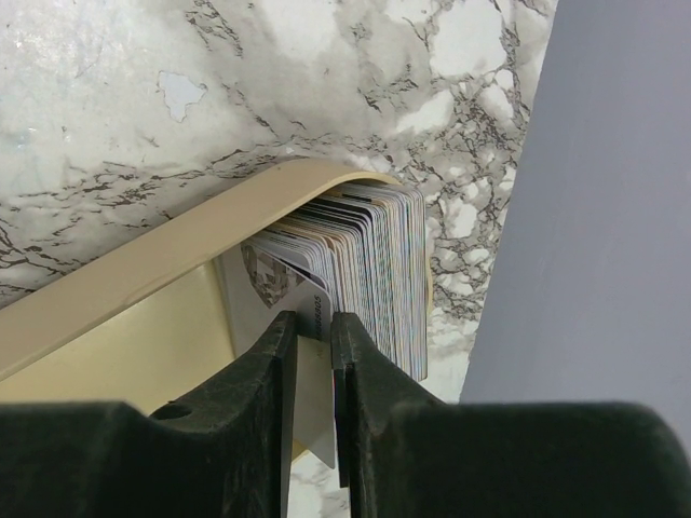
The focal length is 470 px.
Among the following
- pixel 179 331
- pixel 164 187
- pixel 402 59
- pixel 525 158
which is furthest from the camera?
pixel 525 158

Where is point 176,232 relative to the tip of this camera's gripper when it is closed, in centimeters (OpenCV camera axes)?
(-4.6, -2.8, 0.3)

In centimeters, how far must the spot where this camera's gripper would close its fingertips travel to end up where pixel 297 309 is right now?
0.9

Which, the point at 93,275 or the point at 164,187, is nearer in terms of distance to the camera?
the point at 93,275

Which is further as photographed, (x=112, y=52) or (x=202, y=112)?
(x=202, y=112)

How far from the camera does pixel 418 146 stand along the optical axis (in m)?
0.235

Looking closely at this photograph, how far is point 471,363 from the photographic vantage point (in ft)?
1.276

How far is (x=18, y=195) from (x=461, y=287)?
0.239 m

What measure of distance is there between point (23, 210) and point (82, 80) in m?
0.043

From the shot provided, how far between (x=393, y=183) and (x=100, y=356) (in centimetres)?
12.4

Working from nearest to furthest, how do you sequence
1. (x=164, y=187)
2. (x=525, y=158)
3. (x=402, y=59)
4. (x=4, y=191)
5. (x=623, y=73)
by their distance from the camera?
1. (x=4, y=191)
2. (x=164, y=187)
3. (x=402, y=59)
4. (x=623, y=73)
5. (x=525, y=158)

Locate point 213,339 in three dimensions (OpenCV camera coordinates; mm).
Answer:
(-56, 34, 198)

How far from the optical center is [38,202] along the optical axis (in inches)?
5.51

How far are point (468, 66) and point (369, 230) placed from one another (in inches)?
5.30

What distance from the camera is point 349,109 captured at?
201 mm

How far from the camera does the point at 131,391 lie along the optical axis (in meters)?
0.181

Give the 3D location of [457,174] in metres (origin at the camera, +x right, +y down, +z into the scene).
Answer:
(0.062, -0.047, 0.260)

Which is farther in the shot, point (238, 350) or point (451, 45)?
point (451, 45)

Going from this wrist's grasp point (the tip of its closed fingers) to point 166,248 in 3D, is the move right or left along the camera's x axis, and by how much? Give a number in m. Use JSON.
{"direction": "left", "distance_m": 0.047}

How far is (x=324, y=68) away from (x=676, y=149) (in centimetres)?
20.8

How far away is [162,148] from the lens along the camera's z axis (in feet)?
0.518

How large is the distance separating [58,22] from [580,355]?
0.332 metres

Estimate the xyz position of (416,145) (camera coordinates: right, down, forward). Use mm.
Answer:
(35, -57, 233)

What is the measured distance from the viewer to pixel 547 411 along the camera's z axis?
34mm

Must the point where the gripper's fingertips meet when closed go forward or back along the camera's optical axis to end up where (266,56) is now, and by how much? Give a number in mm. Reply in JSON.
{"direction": "forward", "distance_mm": 22}

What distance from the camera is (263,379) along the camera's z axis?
0.289 ft

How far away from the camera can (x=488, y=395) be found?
380 mm
